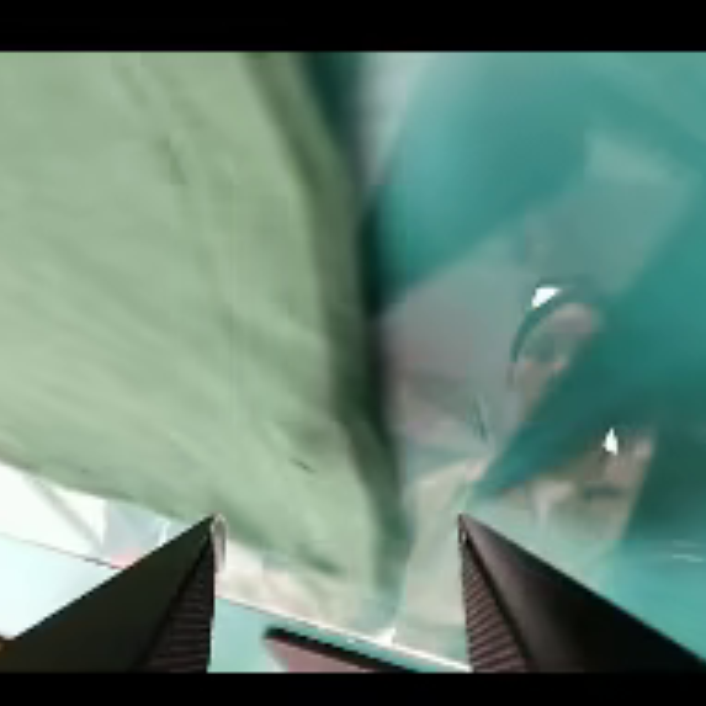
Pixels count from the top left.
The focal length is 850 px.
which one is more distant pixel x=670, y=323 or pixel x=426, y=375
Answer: pixel x=426, y=375
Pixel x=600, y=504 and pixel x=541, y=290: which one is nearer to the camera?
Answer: pixel x=541, y=290
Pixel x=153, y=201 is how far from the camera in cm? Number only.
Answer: 16
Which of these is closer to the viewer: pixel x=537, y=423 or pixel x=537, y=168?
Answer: pixel x=537, y=168
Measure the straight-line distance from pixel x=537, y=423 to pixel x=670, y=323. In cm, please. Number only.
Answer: 3
